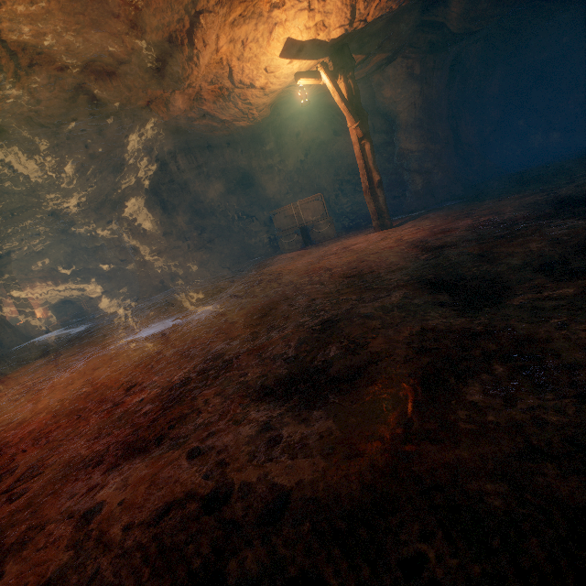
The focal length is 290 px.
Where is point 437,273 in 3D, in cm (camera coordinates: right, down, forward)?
(158, -22, 320)

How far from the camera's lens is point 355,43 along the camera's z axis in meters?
7.68

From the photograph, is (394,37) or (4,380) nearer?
(4,380)

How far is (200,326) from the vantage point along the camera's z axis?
4102mm

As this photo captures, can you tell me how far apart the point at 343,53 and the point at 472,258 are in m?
6.95

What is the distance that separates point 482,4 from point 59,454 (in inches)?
484

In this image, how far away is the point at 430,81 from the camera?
999 cm

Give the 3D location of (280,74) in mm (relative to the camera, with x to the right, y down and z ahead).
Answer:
(-314, -5540, 7434)

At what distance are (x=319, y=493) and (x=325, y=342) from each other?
128 centimetres

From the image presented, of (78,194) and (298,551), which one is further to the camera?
(78,194)

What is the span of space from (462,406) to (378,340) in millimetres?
831

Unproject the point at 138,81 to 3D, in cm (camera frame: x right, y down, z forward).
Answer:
(-329, -450, 625)

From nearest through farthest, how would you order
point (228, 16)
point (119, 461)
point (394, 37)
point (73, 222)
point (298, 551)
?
point (298, 551)
point (119, 461)
point (228, 16)
point (394, 37)
point (73, 222)

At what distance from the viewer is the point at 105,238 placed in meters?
15.2

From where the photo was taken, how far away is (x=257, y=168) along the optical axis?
44.9ft

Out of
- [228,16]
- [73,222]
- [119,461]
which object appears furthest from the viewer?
[73,222]

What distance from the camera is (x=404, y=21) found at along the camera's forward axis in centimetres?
764

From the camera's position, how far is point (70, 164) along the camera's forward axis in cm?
992

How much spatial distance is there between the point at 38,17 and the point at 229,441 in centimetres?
685

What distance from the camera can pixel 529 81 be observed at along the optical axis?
13297 mm

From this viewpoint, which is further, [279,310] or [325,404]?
[279,310]

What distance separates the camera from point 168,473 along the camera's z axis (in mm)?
1427

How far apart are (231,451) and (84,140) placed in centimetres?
1080
